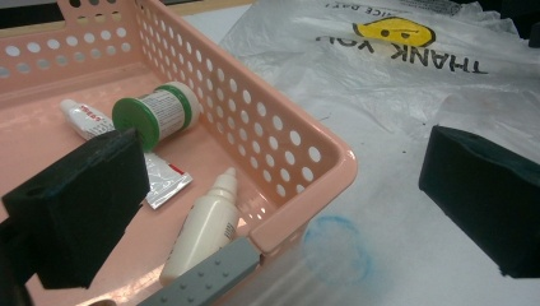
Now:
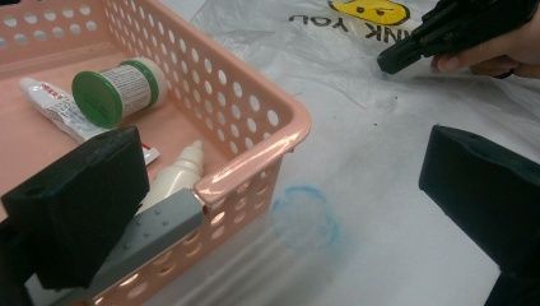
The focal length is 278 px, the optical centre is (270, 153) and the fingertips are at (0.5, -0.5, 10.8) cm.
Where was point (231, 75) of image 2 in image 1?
[271, 109]
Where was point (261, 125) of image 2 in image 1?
[301, 159]
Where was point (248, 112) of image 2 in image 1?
[288, 146]
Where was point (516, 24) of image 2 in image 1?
out of view
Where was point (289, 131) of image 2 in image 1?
[338, 176]
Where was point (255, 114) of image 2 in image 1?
[295, 148]
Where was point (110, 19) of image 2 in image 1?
[144, 41]
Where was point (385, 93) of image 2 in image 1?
[412, 118]
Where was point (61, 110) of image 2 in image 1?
[98, 133]
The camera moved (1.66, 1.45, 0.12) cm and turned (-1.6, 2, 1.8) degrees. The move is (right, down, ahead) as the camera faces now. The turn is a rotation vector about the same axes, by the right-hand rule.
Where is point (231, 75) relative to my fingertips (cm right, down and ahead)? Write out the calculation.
Match in image 1: (271, 109)
Lens distortion: small
Corrected for the turn = (271, 109) rotated by (1.6, -2, -1.8) degrees = (260, 101)
Disparity in x = 260 - 231 = 29 px
Pixels from centre = 260 - 270 = -10 px
Depth = (focal length * move right - pixels from centre * move ahead) / disparity = (278 * 1.66 - (-10) * 0.12) / 29 = (461.48 - (-1.2)) / 29 = 462.68 / 29 = 16.0 cm
Right of the camera = (x - centre x) * depth / focal length = (231 - 270) * 16.0 / 278 = -2.2 cm
Down from the camera = (y - centre y) * depth / focal length = (75 - 153) * 16.0 / 278 = -4.5 cm
From the fingertips = (right, down, depth) - fingertips = (-2.2, -4.5, 16.0) - (0.5, -0.5, 10.8) = (-2.7, -4.0, 5.2) cm
Between the fingers? no
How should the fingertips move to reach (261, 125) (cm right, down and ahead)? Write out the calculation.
Match in image 1: (301, 159)
Lens distortion: small
Corrected for the turn = (301, 159) rotated by (1.6, -2, -1.8) degrees = (291, 150)
Disparity in x = 291 - 261 = 30 px
Pixels from centre = 291 - 270 = 21 px
Depth = (focal length * move right - pixels from centre * move ahead) / disparity = (278 * 1.66 - 21 * 0.12) / 30 = (461.48 - 2.52) / 30 = 458.96 / 30 = 15.3 cm
Right of the camera = (x - centre x) * depth / focal length = (261 - 270) * 15.3 / 278 = -0.5 cm
Down from the camera = (y - centre y) * depth / focal length = (125 - 153) * 15.3 / 278 = -1.5 cm
From the fingertips = (right, down, depth) - fingertips = (-0.5, -1.5, 15.3) - (0.5, -0.5, 10.8) = (-1.0, -1.0, 4.5) cm
Between the fingers? no
